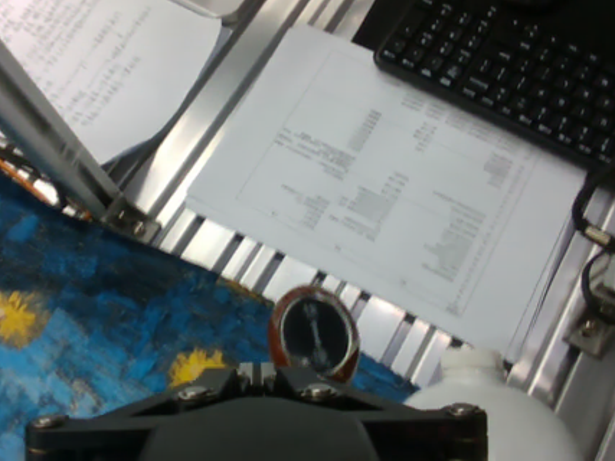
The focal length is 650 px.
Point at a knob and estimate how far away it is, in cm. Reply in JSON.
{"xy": [311, 334], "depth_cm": 27.8}
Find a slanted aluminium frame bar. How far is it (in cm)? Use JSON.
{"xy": [20, 101], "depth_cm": 38.9}
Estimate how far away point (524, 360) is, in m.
0.508
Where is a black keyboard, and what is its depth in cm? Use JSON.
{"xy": [539, 72], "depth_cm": 57.9}
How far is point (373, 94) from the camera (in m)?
0.609
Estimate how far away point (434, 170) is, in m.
0.574
